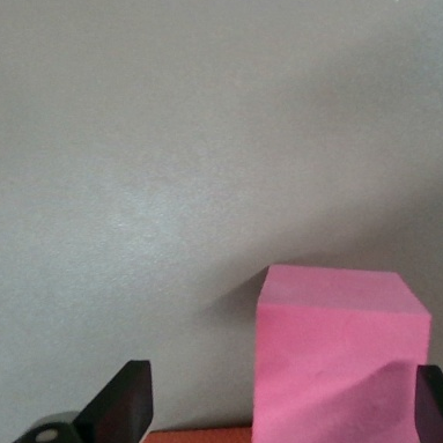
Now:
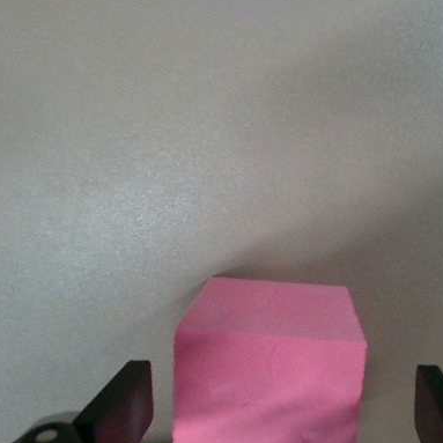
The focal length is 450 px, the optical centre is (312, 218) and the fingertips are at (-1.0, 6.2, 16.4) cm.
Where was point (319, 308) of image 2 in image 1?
[379, 288]
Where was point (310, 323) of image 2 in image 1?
[375, 300]
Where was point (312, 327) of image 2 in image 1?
[378, 303]
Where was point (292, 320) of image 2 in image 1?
[358, 298]
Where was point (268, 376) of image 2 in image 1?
[342, 346]
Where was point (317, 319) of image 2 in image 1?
[380, 298]
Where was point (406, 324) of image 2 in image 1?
out of view
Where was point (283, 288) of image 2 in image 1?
[341, 273]
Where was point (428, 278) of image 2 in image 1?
out of view
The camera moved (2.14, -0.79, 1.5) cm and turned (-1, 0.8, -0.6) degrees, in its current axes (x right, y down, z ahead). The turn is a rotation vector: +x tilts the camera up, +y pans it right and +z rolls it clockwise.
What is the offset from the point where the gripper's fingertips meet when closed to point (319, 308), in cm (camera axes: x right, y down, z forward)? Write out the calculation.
In image 1: (379, 288)
Lens distortion: small
Without the rotation = (379, 288) rotated by (1, -0.8, 0.6) degrees = (372, 281)
Shift in x = 372 - 319 = 53 px
Pixels from centre = 372 - 312 = 60 px
Depth = (focal length × move right - pixels from centre × move ahead) / shift = (450 × 2.14 - 60 × 1.5) / 53 = (963 - 90) / 53 = 873 / 53 = 16.5 cm
Right of the camera = (x - centre x) × depth / focal length = (319 - 312) × 16.5 / 450 = 0.3 cm
Down from the camera = (y - centre y) × depth / focal length = (308 - 218) × 16.5 / 450 = 3.3 cm
From the fingertips = (right, down, depth) - fingertips = (0.3, 3.3, 16.5) - (-1.0, 6.2, 16.4) = (1.3, -2.9, 0.1) cm
Between the fingers? no
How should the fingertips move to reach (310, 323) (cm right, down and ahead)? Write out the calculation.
In image 1: (375, 300)
Lens distortion: small
Without the rotation = (375, 300) rotated by (1, -0.8, 0.6) degrees = (368, 292)
Shift in x = 368 - 310 = 58 px
Pixels from centre = 368 - 312 = 56 px
Depth = (focal length × move right - pixels from centre × move ahead) / shift = (450 × 2.14 - 56 × 1.5) / 58 = (963 - 84) / 58 = 879 / 58 = 15.2 cm
Right of the camera = (x - centre x) × depth / focal length = (310 - 312) × 15.2 / 450 = -0.1 cm
Down from the camera = (y - centre y) × depth / focal length = (323 - 218) × 15.2 / 450 = 3.5 cm
From the fingertips = (right, down, depth) - fingertips = (-0.1, 3.5, 15.2) - (-1.0, 6.2, 16.4) = (0.9, -2.7, -1.2) cm
Between the fingers? no
